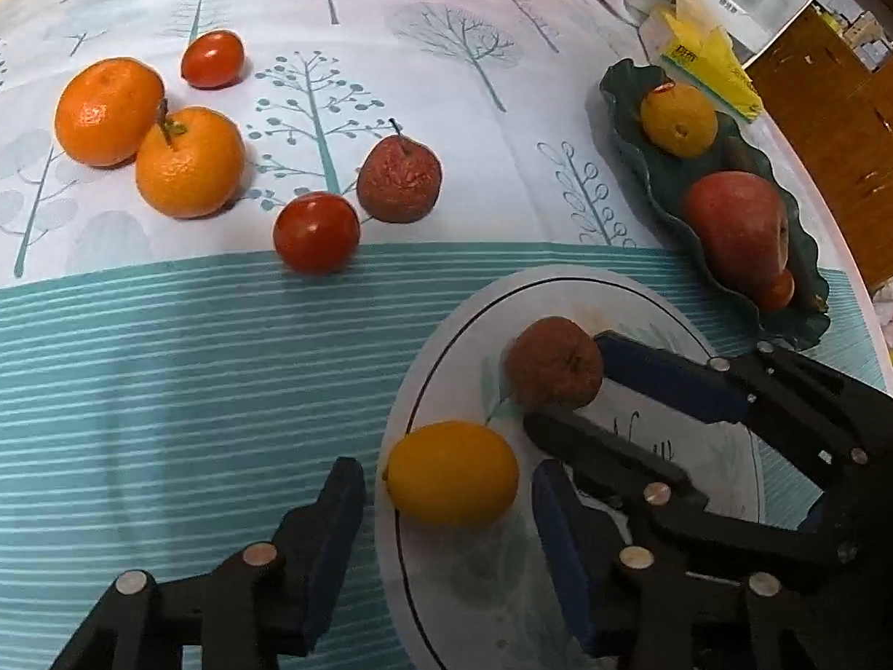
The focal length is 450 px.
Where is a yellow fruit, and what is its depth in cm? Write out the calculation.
Position in the image: (450, 474)
Edges: (386, 466), (517, 479)
Apparent span = sqrt((517 - 386)^2 + (479 - 466)^2) = 132 px
Real span: about 3.6 cm
Distance from the camera = focal length * real span / apparent span = 450 * 3.6 / 132 = 12.3 cm
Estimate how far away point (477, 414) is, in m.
0.150
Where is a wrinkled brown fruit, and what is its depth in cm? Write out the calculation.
Position in the image: (552, 362)
Edges: (503, 364), (601, 360)
Apparent span = sqrt((601 - 503)^2 + (364 - 360)^2) = 98 px
Real span: about 3.2 cm
Distance from the camera = focal length * real span / apparent span = 450 * 3.2 / 98 = 14.7 cm
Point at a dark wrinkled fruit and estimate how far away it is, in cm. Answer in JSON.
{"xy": [398, 188], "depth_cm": 14.7}
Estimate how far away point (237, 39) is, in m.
0.149
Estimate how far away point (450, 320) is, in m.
0.160
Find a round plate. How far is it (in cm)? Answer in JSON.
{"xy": [471, 598], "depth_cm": 12.7}
